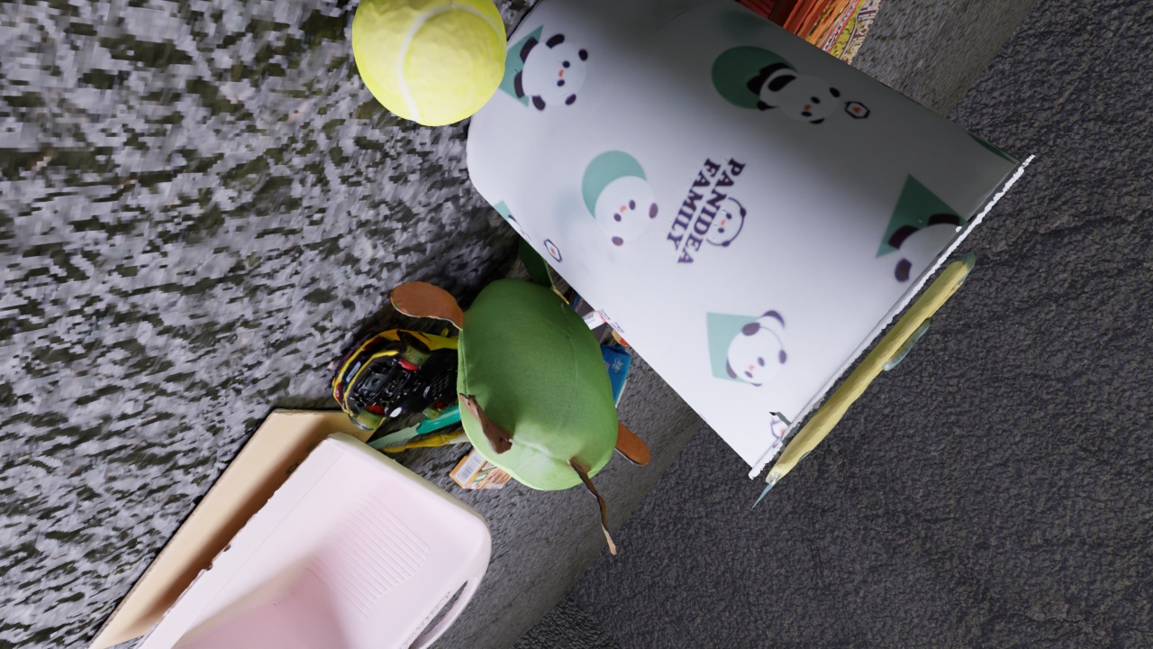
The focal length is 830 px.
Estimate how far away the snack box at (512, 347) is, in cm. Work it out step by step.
Edges: (516, 278), (516, 416)
Physical size ≈ 12.3 cm
Apparent size = 416 - 278 = 138 px
Depth = focal length · physical size / apparent size = 830 · 12.3 / 138 = 74.0 cm
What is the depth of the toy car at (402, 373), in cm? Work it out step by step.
Edges: (331, 378), (456, 377)
Physical size ≈ 9.1 cm
Apparent size = √((456 - 331)² + (378 - 377)²) = 125 px
Depth = focal length · physical size / apparent size = 830 · 9.1 / 125 = 60.4 cm
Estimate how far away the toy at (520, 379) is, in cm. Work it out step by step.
Edges: (473, 300), (616, 553)
Physical size ≈ 20.0 cm
Apparent size = √((616 - 473)² + (553 - 300)²) = 291 px
Depth = focal length · physical size / apparent size = 830 · 20.0 / 291 = 57.0 cm
